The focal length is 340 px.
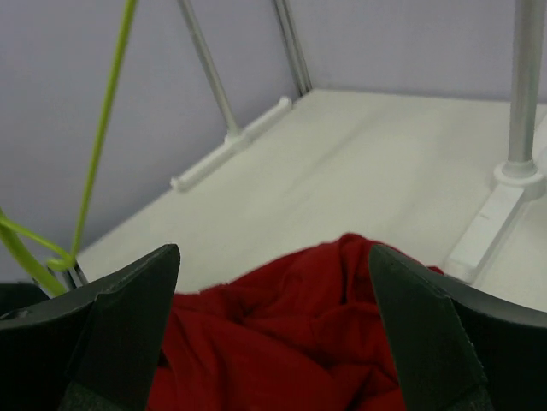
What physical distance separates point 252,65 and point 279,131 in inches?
7.38

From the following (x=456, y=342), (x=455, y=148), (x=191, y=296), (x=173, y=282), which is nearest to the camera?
(x=456, y=342)

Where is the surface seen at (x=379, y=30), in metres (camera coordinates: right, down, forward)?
(0.210, -0.363, 0.675)

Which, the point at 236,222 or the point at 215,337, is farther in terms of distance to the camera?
the point at 236,222

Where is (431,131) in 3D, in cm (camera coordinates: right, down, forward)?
(27.1, -13.6, 58.5)

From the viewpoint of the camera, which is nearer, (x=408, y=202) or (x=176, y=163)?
(x=408, y=202)

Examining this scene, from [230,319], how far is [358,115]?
0.551 metres

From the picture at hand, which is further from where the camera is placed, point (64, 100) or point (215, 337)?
point (64, 100)

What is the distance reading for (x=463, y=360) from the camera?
0.075 m

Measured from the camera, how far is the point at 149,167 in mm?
729

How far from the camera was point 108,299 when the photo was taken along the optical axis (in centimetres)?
8.8

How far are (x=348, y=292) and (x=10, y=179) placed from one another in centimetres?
61.1

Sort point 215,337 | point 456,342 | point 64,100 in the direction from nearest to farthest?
point 456,342
point 215,337
point 64,100

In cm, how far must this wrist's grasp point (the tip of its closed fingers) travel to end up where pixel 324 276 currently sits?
18.2

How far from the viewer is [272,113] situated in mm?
817

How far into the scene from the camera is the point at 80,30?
0.579 m

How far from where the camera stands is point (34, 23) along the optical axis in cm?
53.8

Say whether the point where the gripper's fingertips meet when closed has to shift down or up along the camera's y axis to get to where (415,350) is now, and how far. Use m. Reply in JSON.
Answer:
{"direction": "down", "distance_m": 0.024}

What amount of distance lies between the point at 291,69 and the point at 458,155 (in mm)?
535

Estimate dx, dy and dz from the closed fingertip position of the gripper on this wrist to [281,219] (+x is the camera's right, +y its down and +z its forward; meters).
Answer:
(0.009, -0.003, 0.379)

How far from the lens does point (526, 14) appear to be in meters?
0.312

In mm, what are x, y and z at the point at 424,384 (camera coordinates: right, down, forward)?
(43, 51, 96)

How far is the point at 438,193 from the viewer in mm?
464

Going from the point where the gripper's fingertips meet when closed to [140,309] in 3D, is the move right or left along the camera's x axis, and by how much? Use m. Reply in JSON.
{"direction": "left", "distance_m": 0.042}

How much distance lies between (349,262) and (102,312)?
0.263m

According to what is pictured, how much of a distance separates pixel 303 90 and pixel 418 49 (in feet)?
1.125

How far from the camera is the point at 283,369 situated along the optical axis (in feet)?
0.895
